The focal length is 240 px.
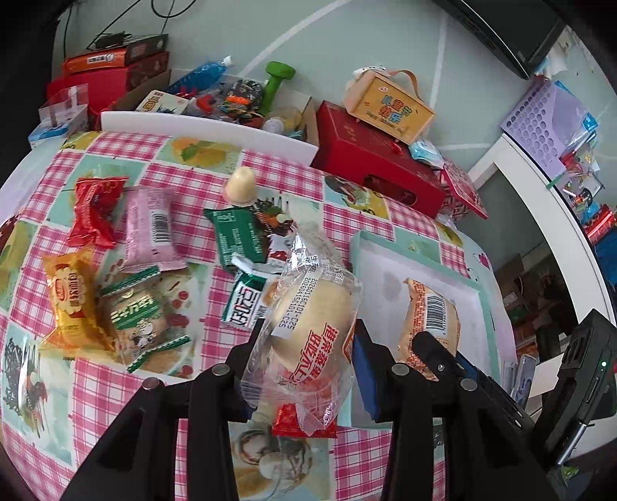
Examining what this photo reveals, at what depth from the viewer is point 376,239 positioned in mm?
307

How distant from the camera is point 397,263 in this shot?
1.084 feet

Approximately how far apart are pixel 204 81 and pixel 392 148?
483mm

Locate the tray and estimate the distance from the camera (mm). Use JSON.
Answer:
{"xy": [386, 278], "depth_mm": 309}

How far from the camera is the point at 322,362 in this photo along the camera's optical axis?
98 mm

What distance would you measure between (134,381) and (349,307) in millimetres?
185

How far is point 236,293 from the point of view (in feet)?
0.595

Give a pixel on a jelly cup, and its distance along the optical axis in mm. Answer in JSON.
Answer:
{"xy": [240, 185], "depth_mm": 255}

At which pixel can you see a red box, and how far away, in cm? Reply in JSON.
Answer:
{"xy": [378, 170], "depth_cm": 45.4}

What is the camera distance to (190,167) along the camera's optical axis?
0.871 feet

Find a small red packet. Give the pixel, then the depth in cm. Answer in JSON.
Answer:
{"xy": [285, 424], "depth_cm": 17.0}

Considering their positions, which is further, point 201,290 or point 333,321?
point 201,290

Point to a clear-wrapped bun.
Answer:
(312,328)

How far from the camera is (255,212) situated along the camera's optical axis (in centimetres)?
28.1

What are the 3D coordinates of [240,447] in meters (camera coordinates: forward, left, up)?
(0.150, 0.057, -0.154)

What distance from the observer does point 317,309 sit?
0.108m

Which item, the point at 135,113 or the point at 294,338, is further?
the point at 135,113

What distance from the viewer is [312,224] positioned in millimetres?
307

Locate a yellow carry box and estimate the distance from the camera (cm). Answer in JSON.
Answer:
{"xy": [390, 104], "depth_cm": 45.7}

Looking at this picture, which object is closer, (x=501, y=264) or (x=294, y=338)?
(x=294, y=338)

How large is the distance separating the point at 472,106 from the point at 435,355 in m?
0.798

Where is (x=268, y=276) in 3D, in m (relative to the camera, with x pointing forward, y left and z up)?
(0.178, 0.029, -0.008)

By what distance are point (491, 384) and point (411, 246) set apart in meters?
0.269
